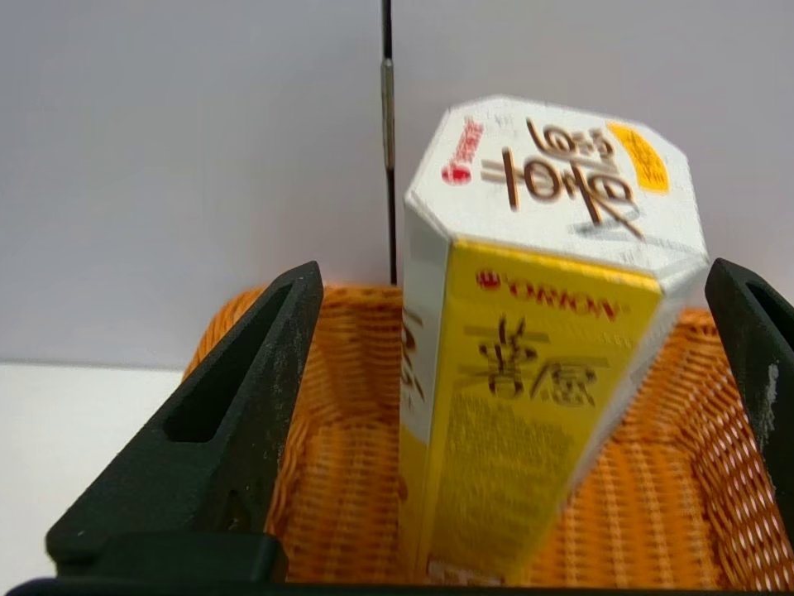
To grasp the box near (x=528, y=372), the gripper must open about 0.059 m.
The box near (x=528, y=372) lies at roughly 0.121 m from the camera.
